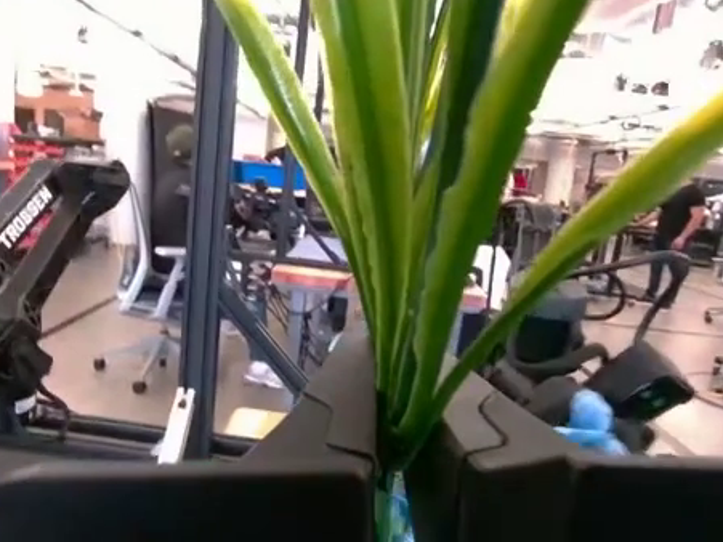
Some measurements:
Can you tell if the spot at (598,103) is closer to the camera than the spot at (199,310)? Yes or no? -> No
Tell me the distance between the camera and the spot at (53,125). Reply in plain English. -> The spot at (53,125) sits about 4.23 metres away.
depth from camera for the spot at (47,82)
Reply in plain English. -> Somewhere near 4.16 metres.
